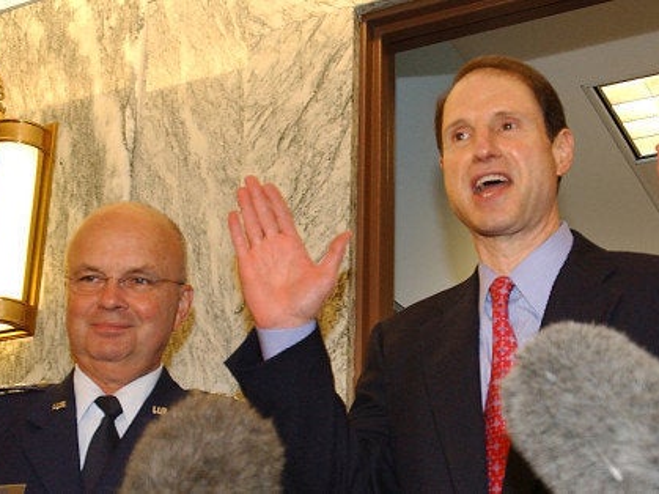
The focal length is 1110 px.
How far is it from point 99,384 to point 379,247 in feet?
3.53

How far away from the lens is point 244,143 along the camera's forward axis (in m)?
3.60

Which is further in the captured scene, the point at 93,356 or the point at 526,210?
the point at 93,356

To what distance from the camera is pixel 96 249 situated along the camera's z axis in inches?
103

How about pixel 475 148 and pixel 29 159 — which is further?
pixel 29 159

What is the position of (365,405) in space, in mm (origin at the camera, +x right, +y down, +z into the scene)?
(60, 262, 1838)

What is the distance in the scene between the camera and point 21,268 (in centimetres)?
373

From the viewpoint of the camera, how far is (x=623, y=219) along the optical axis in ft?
23.4

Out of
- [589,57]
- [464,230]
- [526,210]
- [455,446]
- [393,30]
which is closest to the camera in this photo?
[455,446]

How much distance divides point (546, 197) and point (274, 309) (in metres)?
0.93

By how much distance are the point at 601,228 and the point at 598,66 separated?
2255 millimetres

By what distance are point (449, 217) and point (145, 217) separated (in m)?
3.72

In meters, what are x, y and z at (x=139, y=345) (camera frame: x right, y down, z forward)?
(-0.43, 0.22, 2.53)

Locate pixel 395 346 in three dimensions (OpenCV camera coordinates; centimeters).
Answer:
(11, 17, 189)

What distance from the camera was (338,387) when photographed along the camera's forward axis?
3.14m

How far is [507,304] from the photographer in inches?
73.2

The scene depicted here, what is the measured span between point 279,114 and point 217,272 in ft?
1.80

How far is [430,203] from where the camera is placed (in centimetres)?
605

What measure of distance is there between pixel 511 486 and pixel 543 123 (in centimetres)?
91

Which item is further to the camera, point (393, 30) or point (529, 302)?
point (393, 30)

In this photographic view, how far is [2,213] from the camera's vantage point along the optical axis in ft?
12.3

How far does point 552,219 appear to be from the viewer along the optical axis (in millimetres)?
2067

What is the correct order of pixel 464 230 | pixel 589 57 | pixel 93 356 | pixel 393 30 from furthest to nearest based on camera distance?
pixel 464 230 > pixel 589 57 > pixel 393 30 > pixel 93 356
